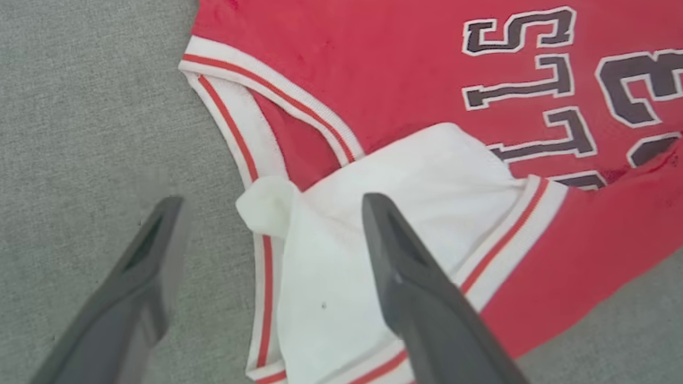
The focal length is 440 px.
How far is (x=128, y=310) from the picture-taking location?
7.0 centimetres

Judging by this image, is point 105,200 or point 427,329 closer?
point 427,329

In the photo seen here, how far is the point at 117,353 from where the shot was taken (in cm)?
6.5

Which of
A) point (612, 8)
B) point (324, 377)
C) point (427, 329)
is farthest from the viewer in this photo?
point (612, 8)

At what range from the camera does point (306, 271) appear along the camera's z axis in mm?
194

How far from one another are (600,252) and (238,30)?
8.15 inches

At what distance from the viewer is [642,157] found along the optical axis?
254 mm

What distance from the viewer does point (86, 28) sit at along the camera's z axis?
0.732 ft

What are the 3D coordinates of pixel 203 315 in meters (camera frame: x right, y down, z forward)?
(-0.064, 0.057, 0.205)

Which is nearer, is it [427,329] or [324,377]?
[427,329]

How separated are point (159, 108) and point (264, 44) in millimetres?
66

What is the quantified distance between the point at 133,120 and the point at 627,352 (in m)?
0.273

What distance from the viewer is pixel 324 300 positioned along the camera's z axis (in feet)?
0.648

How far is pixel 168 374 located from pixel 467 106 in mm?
197

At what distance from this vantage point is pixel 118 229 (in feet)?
0.673

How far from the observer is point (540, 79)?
0.252 meters

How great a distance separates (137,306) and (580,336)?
22.6 centimetres

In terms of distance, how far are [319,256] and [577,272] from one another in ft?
0.391

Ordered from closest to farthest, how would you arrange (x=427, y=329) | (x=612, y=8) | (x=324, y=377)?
(x=427, y=329), (x=324, y=377), (x=612, y=8)

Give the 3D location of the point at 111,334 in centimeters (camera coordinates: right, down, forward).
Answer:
(-3.5, 2.2, 6.7)

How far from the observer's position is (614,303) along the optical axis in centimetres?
24.1

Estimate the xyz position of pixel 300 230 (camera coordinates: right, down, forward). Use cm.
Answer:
(-1.8, 1.6, 18.9)
